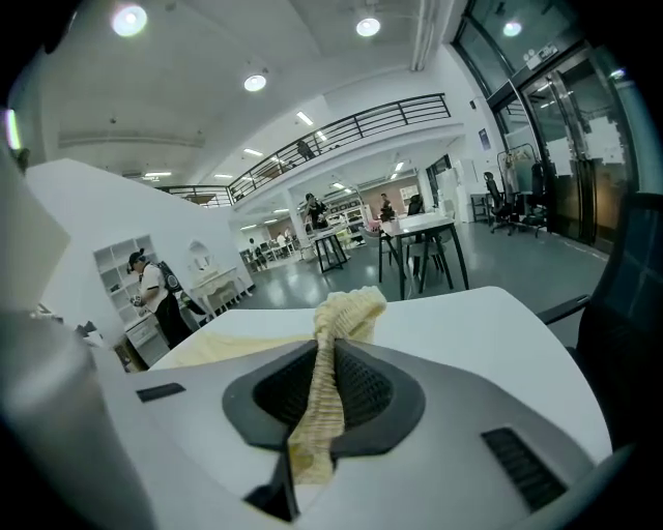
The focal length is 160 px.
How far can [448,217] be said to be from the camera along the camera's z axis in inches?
52.19

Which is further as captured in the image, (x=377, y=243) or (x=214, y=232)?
(x=214, y=232)

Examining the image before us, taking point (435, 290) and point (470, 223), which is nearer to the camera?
point (435, 290)

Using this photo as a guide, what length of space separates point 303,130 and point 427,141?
5.476m

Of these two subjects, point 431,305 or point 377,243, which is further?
point 377,243

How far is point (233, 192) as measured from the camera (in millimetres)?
5359

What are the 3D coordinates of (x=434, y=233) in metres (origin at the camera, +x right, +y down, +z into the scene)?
(1.001, -0.272, 1.307)

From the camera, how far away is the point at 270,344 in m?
0.402

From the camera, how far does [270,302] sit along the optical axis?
269.0 cm

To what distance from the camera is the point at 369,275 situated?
2.523 metres

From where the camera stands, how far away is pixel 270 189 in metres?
4.807

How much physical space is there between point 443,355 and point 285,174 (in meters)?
5.298

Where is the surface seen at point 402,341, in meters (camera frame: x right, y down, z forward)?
(0.155, 0.165, 0.291)

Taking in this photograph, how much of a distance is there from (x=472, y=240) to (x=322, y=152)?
4633 mm

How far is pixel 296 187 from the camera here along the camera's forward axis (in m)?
5.053

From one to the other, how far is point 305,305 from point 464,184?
15.859 ft

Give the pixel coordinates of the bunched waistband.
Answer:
(348,311)

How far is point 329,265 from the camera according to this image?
140.22 inches
